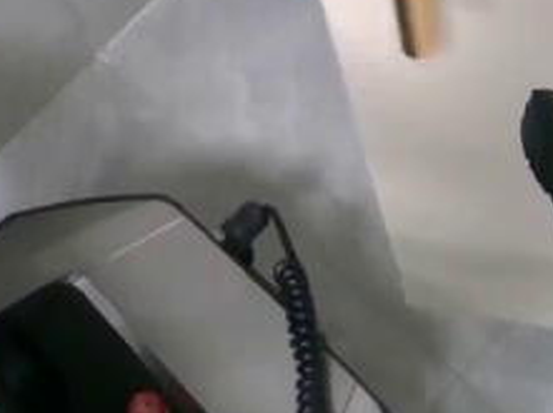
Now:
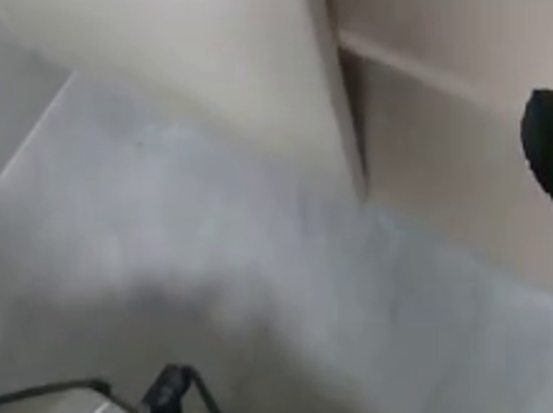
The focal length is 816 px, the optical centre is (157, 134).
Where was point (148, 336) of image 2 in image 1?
[262, 178]
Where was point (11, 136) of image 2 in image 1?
out of view
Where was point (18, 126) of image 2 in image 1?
out of view
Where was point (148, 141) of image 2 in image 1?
out of view
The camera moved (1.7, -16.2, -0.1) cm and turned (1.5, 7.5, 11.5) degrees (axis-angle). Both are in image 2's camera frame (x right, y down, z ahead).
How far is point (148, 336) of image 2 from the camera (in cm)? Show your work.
Match in image 1: (262, 178)
Lens distortion: small
With the camera's turn undone = (262, 178) rotated by (-1.5, -7.5, -11.5) degrees = (164, 188)
Parallax in y = 188 − 336 = -148 px
Pixels from centre = 188 − 134 = 54 px
Depth = (focal length × move down − pixels from centre × move ahead) ÷ parallax = (816 × (-16.2) − 54 × (-0.1)) ÷ (-148) = (-13219.2 − (-5.4)) ÷ (-148) = -13213.8 ÷ (-148) = 89.3 cm
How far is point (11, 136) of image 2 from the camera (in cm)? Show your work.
Match in image 1: out of view, so can't triangulate
Estimated depth ≈ 97.3 cm
